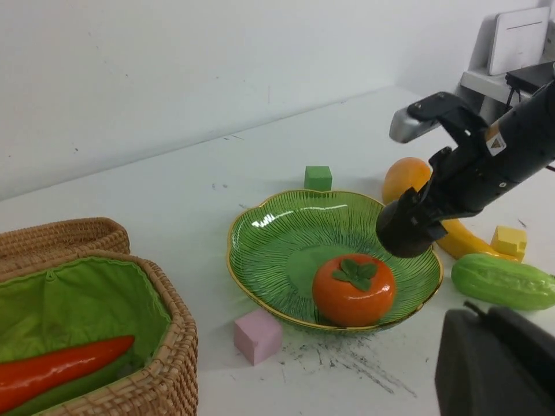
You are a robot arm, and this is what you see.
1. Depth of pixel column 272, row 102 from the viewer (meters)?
Approximately 0.943 meters.
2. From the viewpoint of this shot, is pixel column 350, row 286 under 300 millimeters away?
nope
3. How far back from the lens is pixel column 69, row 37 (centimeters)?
68.2 centimeters.
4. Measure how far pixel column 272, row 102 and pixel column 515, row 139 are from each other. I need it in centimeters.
About 55.9 centimeters apart.
